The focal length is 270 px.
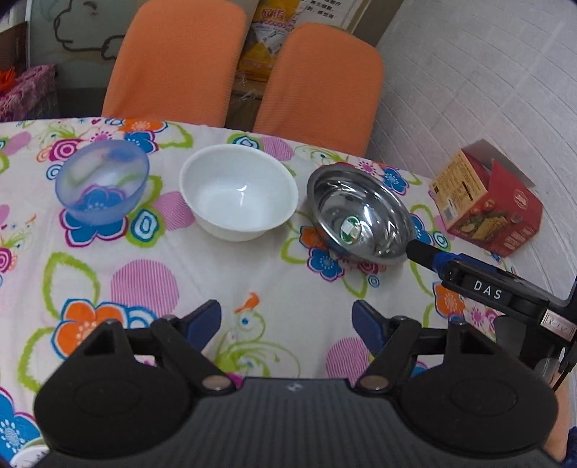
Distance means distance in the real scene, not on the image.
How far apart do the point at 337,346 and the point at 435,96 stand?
2.826 ft

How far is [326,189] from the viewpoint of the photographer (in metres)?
0.314

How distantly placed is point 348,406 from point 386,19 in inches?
55.75

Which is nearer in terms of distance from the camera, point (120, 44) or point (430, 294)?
point (430, 294)

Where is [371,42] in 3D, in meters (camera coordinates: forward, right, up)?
(1.005, 0.354, 0.952)

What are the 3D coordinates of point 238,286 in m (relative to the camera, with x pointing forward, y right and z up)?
(0.240, -0.054, -0.044)

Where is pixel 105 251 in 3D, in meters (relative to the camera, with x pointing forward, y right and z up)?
(0.204, -0.180, -0.011)

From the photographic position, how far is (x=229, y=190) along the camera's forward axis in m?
0.297

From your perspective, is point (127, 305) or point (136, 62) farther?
point (136, 62)

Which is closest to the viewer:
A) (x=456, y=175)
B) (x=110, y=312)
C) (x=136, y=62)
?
(x=110, y=312)

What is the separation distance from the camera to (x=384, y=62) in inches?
37.84

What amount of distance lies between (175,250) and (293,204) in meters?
0.121

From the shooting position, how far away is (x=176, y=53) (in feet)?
1.798

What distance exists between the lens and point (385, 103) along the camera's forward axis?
3.183 feet

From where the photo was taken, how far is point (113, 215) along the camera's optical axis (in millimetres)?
197

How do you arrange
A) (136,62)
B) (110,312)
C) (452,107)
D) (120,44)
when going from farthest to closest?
(120,44)
(452,107)
(136,62)
(110,312)

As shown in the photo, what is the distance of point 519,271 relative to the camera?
46.6 centimetres

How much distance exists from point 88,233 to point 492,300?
340mm

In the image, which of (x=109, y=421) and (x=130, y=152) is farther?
(x=130, y=152)

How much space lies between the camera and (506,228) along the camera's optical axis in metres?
0.409

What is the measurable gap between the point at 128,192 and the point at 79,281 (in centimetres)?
11.2

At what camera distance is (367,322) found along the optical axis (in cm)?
12.3
